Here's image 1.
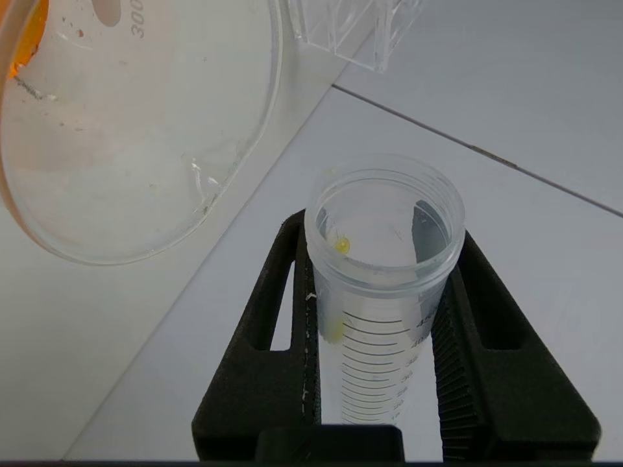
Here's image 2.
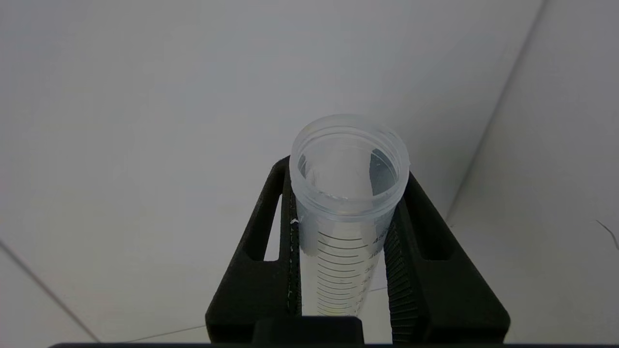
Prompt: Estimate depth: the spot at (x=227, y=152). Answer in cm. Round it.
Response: 23 cm

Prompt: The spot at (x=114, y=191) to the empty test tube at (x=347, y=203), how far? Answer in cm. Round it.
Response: 19 cm

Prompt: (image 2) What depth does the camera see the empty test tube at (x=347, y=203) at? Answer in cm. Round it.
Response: 12 cm

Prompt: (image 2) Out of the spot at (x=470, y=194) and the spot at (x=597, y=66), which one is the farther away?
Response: the spot at (x=470, y=194)

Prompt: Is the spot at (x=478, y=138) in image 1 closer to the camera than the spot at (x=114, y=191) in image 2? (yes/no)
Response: no

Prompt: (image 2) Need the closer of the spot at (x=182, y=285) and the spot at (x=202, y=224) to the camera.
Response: the spot at (x=202, y=224)

